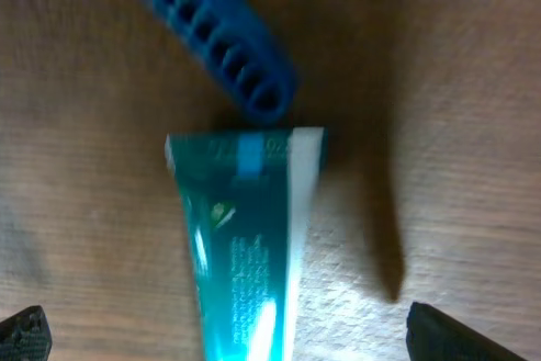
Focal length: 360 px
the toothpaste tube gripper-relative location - 0.01 meters to the right, 0.04 meters up and 0.00 meters forward
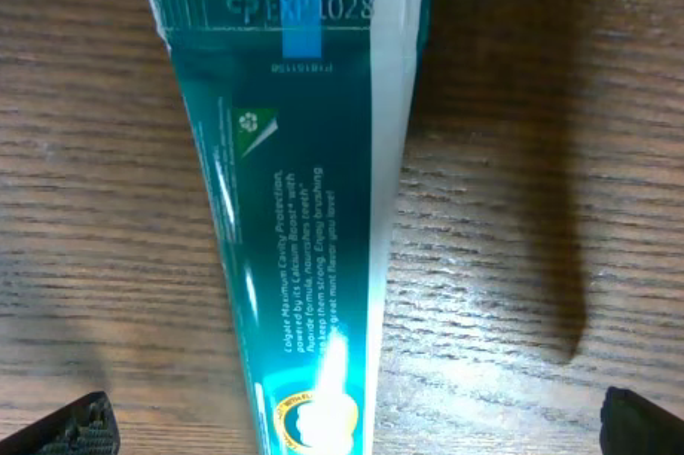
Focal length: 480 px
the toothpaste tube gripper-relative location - 0.01 meters to the left, 0.07 meters up and 0.01 meters back
